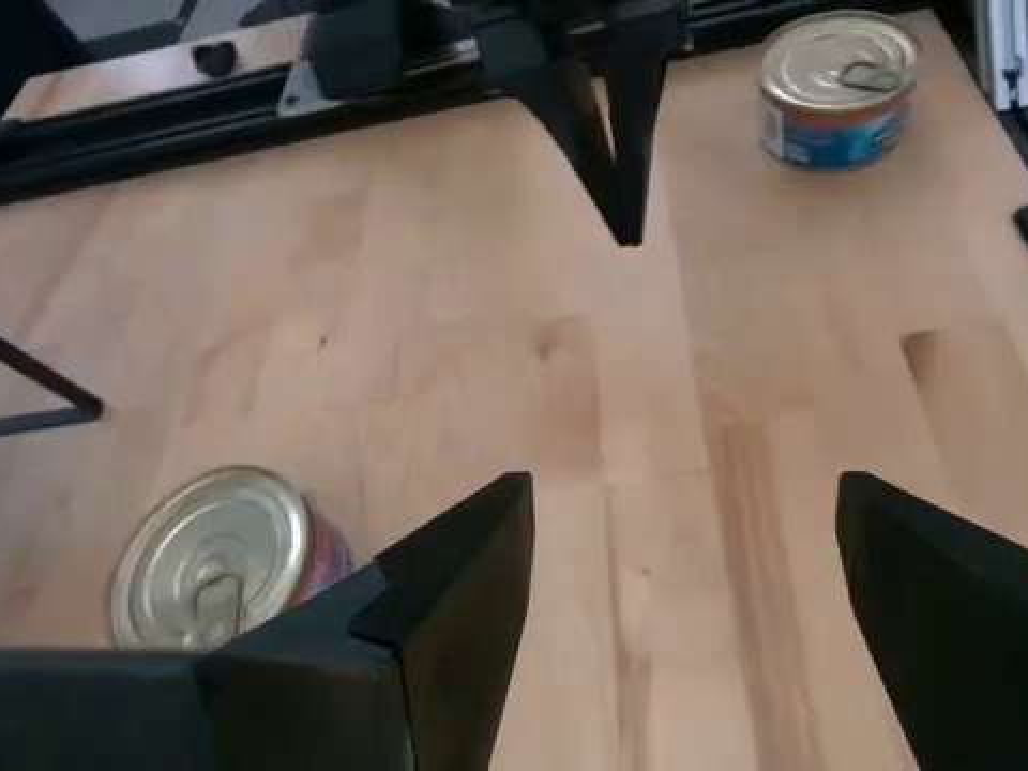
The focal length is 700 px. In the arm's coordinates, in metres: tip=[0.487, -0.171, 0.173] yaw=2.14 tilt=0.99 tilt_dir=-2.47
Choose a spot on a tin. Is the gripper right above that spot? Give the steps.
Tin: at (838, 63)
Spot straight below the gripper: (717, 728)
Gap right in the image ~ 0.092 m
Gap up in the image ~ 0.308 m
Image right, in the arm's axes = (cos(yaw), sin(yaw)) = (cos(2.14), sin(2.14)) = (-0.539, 0.842)
Image up, in the arm's axes = (-sin(yaw), cos(yaw)) = (-0.842, -0.539)
Move = gap right * image right + gap up * image up = 0.092 * (-0.539, 0.842) + 0.308 * (-0.842, -0.539) = (-0.309, -0.089) m
Goal = tip + move = (0.487, -0.171) + (-0.309, -0.089) = (0.178, -0.260) m
Length of the move = sqrt((-0.309)**2 + (-0.089)**2) = 0.322 m
Lined up (within 0.02 m)? 0.322 >= 0.02, so no
